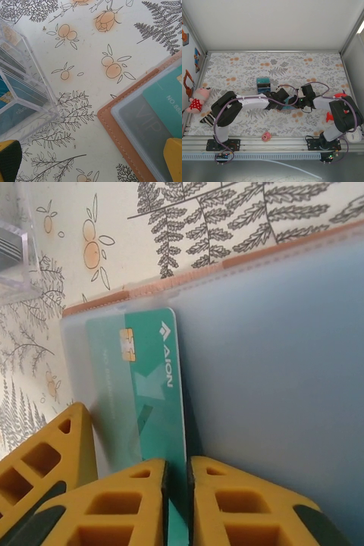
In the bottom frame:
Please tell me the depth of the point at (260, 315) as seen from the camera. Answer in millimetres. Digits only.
73

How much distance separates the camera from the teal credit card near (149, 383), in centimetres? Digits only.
9.4

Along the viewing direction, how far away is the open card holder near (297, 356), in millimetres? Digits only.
68

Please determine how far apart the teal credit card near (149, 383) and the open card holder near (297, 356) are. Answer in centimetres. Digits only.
4.6

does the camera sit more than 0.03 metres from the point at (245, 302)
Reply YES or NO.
YES.

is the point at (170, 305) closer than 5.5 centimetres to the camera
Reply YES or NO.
NO.

